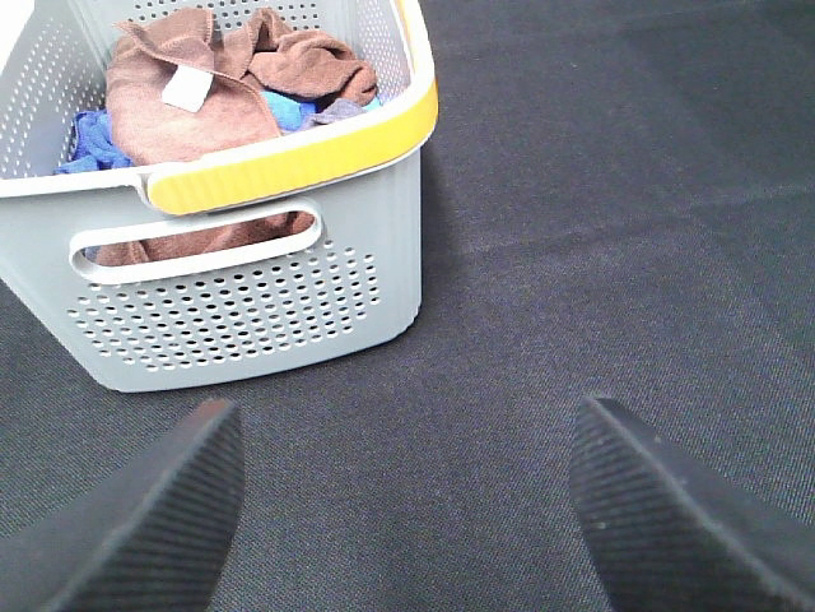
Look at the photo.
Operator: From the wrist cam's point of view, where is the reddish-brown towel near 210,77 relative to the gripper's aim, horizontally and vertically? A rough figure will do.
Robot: 5 inches to the left; 2 inches up.
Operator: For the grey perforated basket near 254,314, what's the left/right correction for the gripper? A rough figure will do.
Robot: 3 inches to the left.
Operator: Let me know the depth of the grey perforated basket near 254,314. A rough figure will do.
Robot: ~15 inches.
